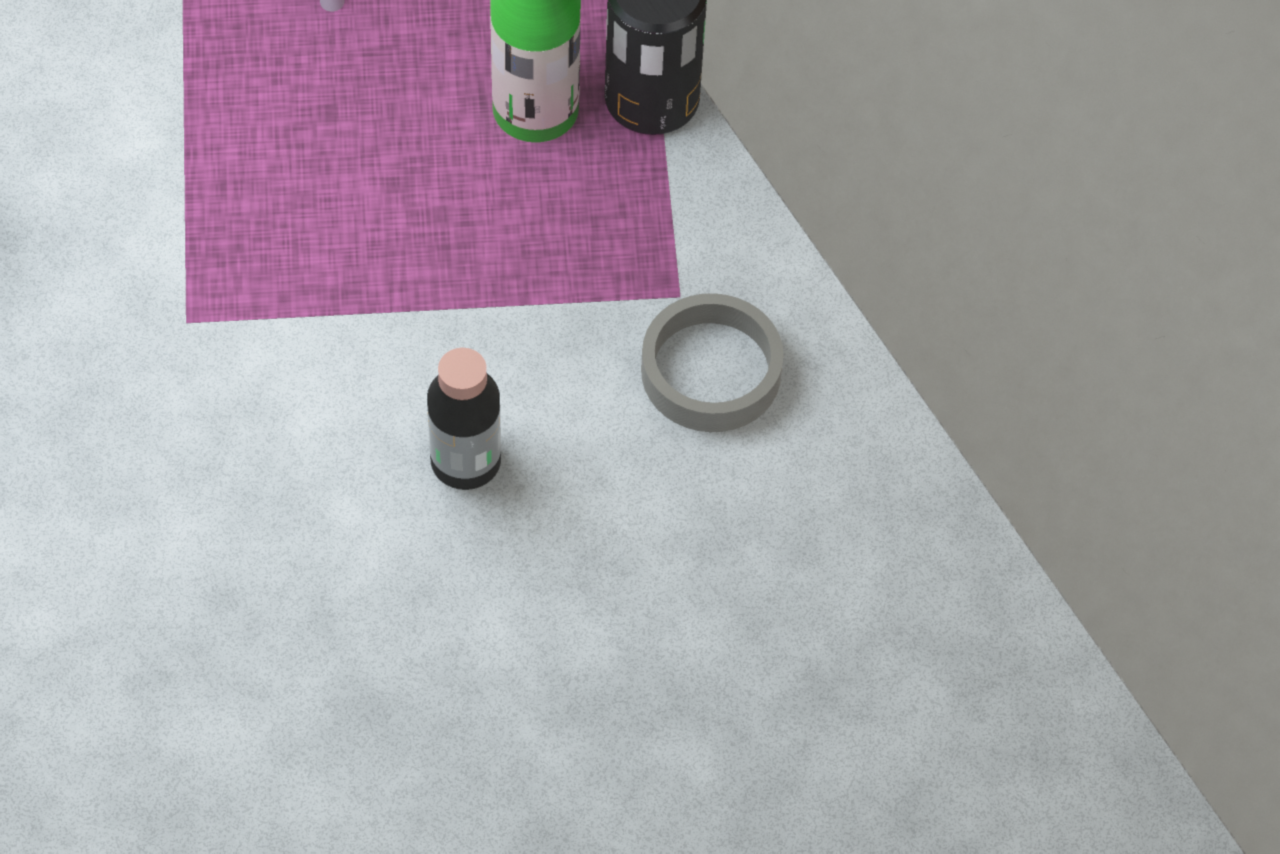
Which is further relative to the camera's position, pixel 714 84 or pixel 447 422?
pixel 714 84

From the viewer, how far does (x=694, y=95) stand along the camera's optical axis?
2.224m

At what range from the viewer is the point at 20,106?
2.240 metres

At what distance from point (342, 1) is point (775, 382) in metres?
0.436

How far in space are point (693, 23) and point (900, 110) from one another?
0.917 meters

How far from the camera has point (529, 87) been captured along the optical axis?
2182 millimetres

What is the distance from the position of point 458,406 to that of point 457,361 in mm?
28

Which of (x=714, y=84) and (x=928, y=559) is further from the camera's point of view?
(x=714, y=84)

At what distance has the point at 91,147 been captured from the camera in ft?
7.297

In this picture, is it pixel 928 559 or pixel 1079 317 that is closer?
pixel 928 559

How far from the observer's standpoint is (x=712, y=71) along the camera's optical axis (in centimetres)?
305.7

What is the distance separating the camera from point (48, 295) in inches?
85.12

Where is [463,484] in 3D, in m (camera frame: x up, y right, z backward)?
(-0.037, -0.113, -2.089)

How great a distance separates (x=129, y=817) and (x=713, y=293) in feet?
1.686

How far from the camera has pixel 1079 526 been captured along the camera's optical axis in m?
2.817

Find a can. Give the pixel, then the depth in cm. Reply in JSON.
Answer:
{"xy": [654, 63], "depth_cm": 216.7}

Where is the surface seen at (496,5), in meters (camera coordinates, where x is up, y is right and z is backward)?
(0.277, -0.094, -2.138)

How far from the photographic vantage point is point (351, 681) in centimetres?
202.3
